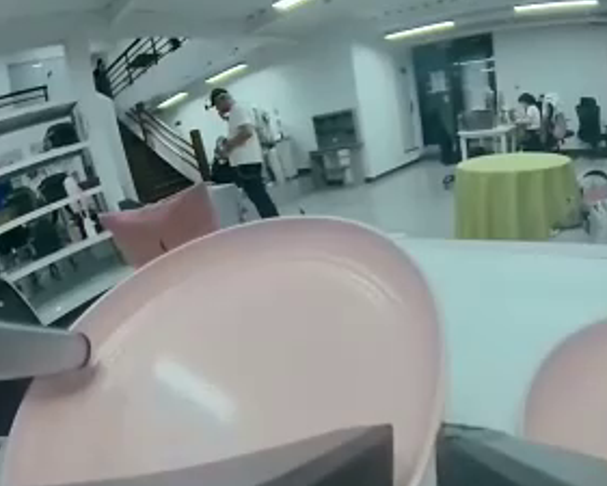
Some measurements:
| pixel (x=214, y=33) rearward offset from pixel (x=299, y=333) (m) | 4.12 |
| depth of pixel (x=601, y=176) (m) | 1.97 |
| direct distance pixel (x=286, y=5)–pixel (x=299, y=333) (m) | 4.05 |
| pixel (x=286, y=5) z distance from camera (m) | 3.25 |
| pixel (x=595, y=201) camera distance (m) | 1.63 |
